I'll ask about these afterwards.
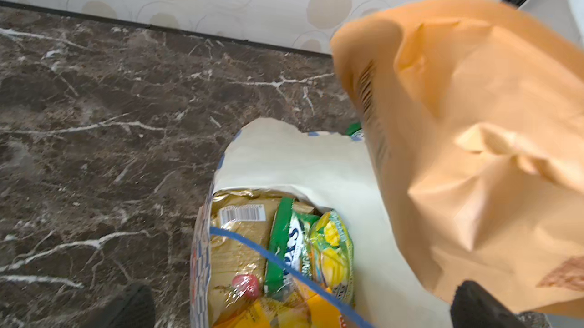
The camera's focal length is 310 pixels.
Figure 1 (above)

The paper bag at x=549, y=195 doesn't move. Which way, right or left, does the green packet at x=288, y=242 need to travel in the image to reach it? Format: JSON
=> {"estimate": "right"}
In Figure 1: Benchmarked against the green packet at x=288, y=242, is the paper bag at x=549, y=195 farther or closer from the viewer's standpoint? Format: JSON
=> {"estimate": "closer"}
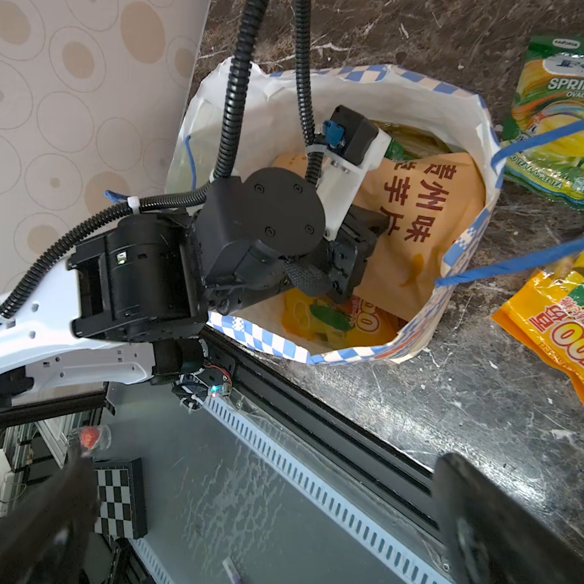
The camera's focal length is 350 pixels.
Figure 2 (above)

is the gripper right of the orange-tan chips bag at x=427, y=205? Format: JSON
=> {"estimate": false}
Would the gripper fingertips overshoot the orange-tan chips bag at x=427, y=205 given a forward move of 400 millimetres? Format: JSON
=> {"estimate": true}
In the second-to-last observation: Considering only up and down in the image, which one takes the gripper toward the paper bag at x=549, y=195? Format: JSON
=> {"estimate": "up"}
